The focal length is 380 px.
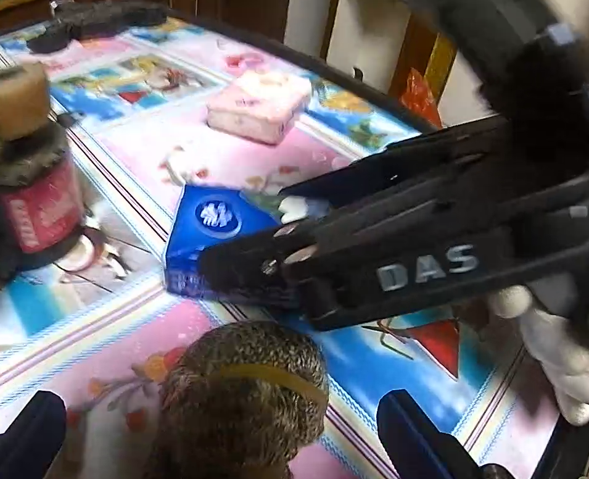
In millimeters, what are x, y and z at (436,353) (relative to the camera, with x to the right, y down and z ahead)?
(70, 51, 167)

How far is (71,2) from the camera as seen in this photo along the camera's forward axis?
0.441m

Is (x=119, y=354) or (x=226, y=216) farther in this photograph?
(x=226, y=216)

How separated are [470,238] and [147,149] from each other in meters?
0.213

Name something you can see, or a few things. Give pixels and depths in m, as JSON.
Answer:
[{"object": "blue tissue pack", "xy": [206, 226], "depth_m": 0.153}]

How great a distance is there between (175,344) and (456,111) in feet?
4.107

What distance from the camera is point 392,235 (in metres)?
0.080

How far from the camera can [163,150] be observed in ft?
0.767

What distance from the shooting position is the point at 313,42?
1.487 m

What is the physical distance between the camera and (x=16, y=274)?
14.6cm

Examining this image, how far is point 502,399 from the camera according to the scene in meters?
0.157

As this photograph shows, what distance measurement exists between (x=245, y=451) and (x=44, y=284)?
124 mm

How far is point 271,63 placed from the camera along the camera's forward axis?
1.219 feet

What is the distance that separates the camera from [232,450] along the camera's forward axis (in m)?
0.086

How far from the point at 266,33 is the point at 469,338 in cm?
160.4

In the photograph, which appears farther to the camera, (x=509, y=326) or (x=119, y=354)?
(x=509, y=326)

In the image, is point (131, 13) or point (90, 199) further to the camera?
point (131, 13)

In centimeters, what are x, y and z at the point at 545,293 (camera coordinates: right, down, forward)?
(8.7, 1.5, 10.9)
